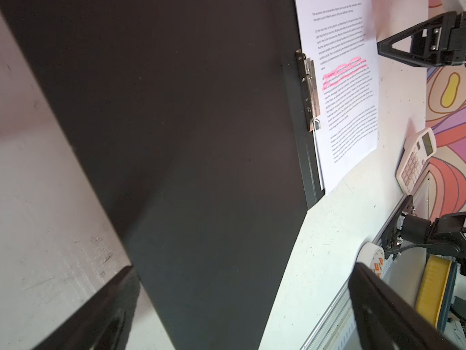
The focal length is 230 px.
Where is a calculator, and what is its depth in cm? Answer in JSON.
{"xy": [420, 142], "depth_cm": 57.1}
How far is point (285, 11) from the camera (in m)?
0.25
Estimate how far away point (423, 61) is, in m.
0.34
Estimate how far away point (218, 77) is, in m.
0.19
